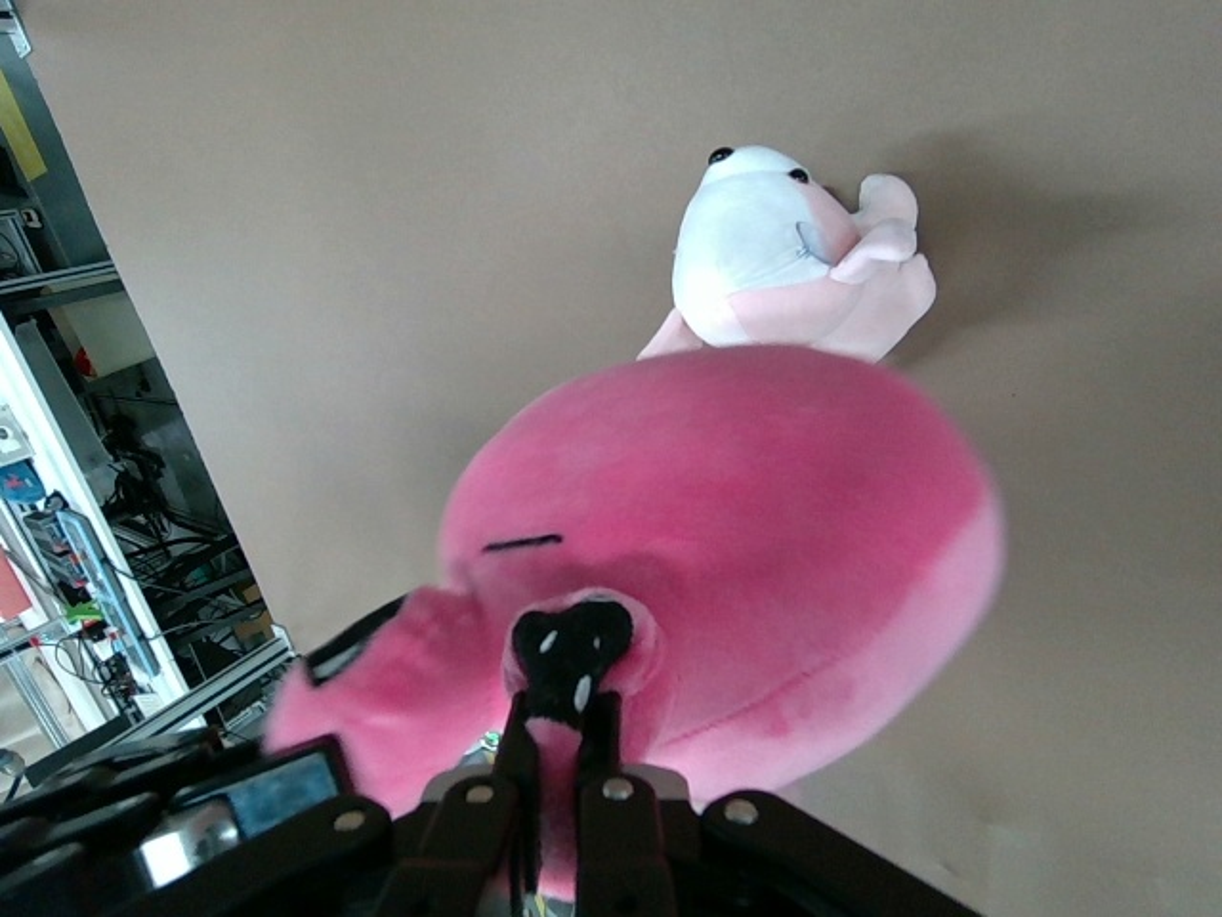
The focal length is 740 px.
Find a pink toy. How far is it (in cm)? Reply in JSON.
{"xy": [778, 266], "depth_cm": 36.8}
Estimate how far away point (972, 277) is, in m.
0.466
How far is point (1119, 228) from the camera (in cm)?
41.0
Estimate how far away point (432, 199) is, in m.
0.735
